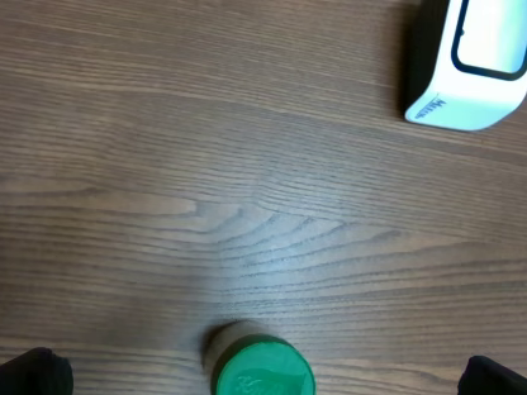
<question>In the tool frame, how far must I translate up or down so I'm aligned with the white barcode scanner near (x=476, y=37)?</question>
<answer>Up by 2.6 inches</answer>
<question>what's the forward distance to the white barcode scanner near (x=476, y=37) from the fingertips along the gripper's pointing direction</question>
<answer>~11.4 inches</answer>
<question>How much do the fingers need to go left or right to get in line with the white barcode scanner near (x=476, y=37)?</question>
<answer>Right by 6.8 inches</answer>
